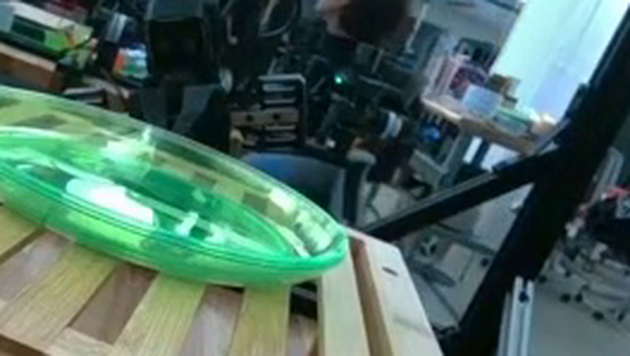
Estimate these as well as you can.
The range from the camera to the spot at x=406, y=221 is 775 mm.
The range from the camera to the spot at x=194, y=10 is 576 mm.
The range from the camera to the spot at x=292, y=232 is 314 mm.
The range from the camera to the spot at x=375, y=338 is 269 mm.
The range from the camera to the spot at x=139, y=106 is 564 mm.
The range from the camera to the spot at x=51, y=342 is 159 mm.
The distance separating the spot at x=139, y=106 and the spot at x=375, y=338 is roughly 347 mm.
